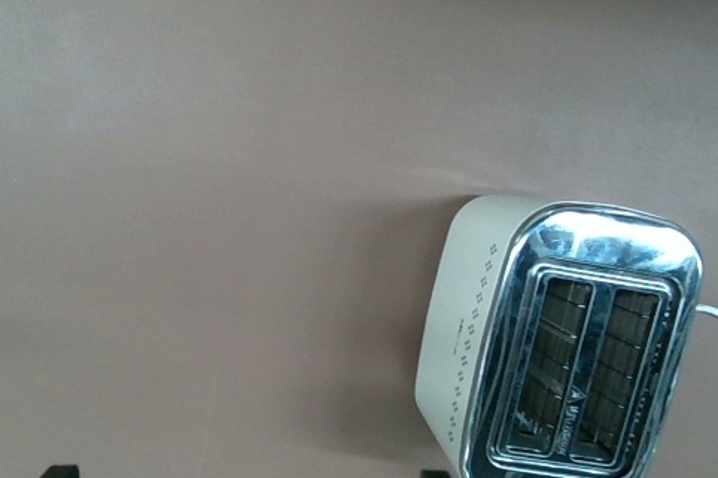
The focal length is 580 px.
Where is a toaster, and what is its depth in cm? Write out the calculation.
Pixel: (562, 310)
Endpoints: (425, 326), (673, 384)
Size in the image = sqrt((673 - 425)**2 + (384 - 326)**2) = 255 px
Real size ~ 21.1 cm
Distance from the camera = focal length * real size / size in the image = 580 * 21.1 / 255 = 48.0 cm
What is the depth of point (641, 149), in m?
0.58
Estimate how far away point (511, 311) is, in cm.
42.0
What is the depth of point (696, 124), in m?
0.58
